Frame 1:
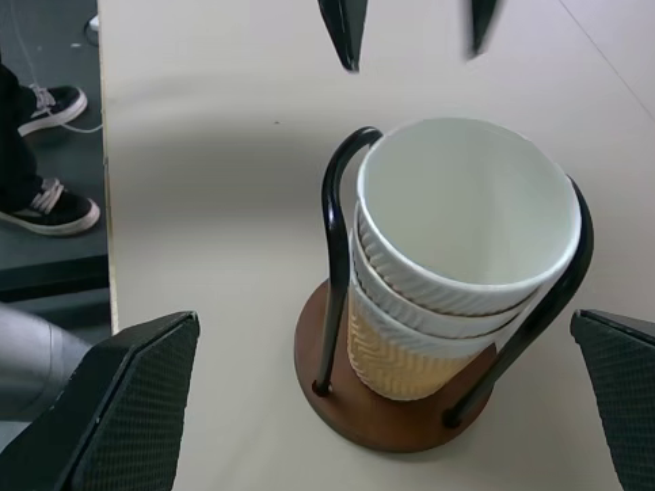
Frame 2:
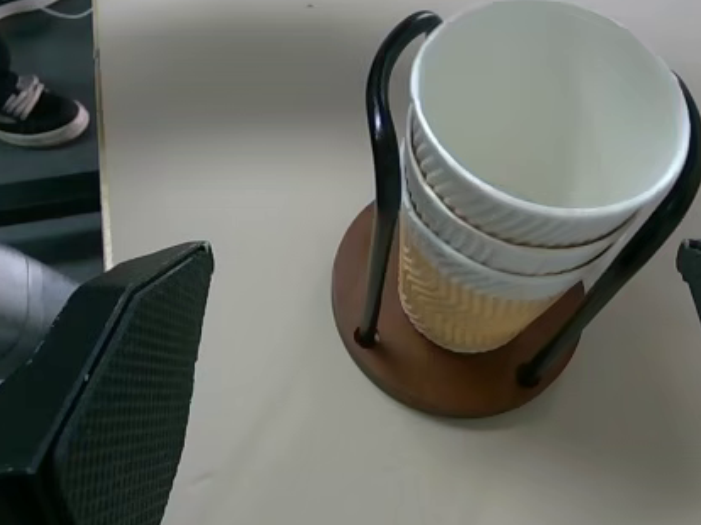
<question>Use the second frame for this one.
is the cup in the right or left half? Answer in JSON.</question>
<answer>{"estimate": "right"}</answer>
